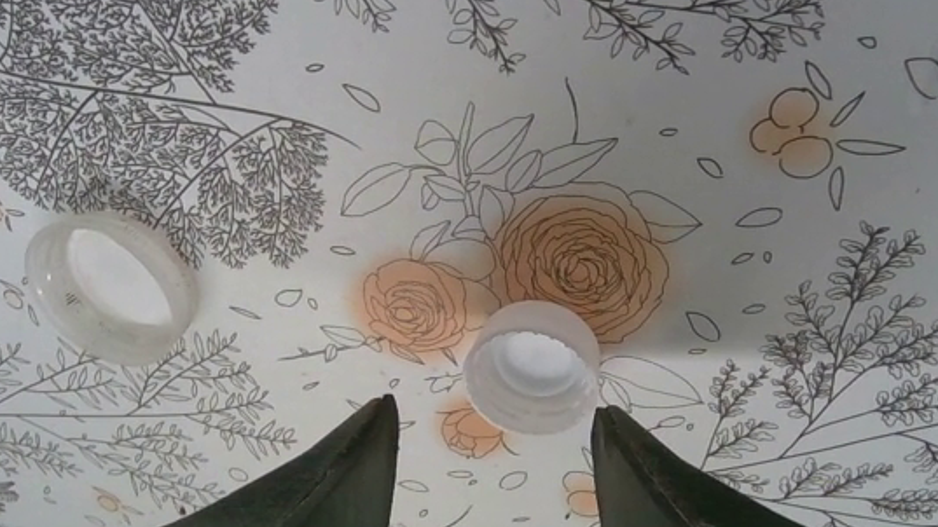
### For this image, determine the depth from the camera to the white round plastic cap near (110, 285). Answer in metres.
about 0.171 m

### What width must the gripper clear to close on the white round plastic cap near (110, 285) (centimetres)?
about 4.0 cm

